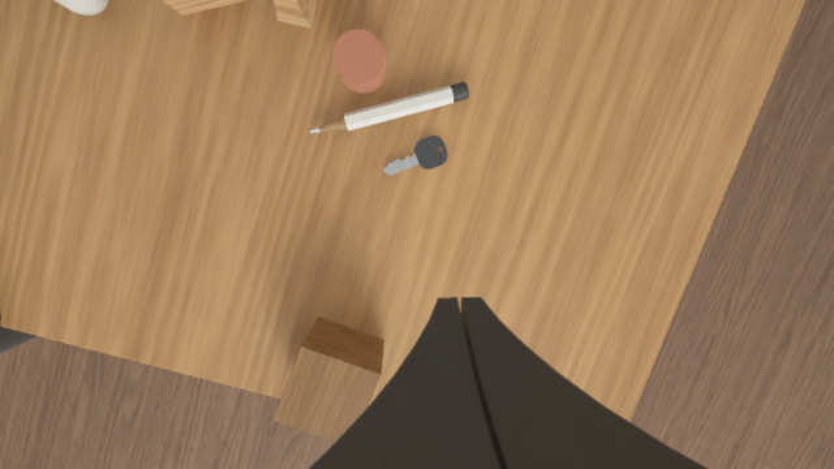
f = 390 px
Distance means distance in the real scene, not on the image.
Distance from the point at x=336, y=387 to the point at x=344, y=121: 16.1 cm
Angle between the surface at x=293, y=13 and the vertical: 0°
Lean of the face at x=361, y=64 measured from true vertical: 90°
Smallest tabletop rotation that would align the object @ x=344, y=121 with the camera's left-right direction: 15°
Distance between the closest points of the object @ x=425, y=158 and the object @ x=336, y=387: 10.9 cm
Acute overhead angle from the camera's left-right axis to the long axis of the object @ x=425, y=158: 21°
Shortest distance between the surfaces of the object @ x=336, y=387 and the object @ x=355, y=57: 15.3 cm
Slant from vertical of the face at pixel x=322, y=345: 1°
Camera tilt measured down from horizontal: 81°
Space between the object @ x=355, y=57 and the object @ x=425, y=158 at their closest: 4.2 cm
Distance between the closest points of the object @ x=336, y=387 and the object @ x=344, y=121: 12.4 cm
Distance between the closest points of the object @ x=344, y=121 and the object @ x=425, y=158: 1.6 cm
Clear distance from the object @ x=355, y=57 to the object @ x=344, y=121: 0.9 cm
